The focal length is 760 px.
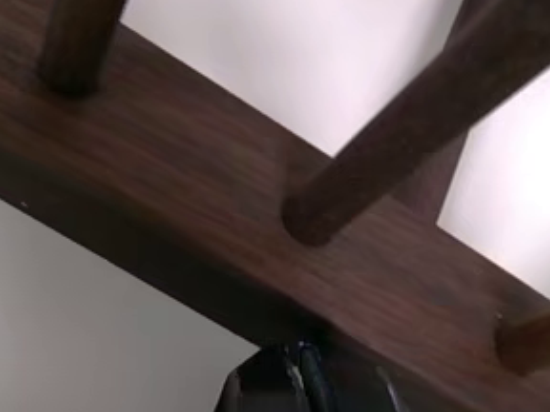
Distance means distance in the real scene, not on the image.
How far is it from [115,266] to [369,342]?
0.038 metres

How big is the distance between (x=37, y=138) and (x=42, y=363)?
3.2cm

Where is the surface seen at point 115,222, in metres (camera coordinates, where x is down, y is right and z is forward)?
(0.002, -0.021, 0.097)

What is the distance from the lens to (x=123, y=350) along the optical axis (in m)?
0.106

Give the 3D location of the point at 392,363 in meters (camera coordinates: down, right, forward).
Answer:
(0.021, 0.016, 0.100)

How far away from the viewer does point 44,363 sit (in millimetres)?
101

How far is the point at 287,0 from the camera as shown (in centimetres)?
14.7

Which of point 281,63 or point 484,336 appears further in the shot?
point 281,63

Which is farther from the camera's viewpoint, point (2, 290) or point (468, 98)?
point (2, 290)

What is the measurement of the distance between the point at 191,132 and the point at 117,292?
27mm

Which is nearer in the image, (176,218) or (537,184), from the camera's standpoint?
(176,218)

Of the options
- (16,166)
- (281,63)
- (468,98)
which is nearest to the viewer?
(468,98)

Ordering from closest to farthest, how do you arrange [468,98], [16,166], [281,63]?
[468,98], [16,166], [281,63]

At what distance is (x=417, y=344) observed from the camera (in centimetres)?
10.2

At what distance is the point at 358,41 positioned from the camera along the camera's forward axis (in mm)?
152

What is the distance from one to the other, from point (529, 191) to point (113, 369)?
0.301 ft

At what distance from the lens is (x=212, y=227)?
0.314ft

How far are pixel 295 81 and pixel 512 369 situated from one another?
2.52 inches

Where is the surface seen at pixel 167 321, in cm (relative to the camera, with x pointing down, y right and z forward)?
(1.7, -1.6, 11.0)

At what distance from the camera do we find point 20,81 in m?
0.092

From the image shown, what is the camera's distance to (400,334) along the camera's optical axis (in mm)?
102

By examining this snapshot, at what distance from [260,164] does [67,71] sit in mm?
27

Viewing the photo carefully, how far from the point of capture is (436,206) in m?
0.120
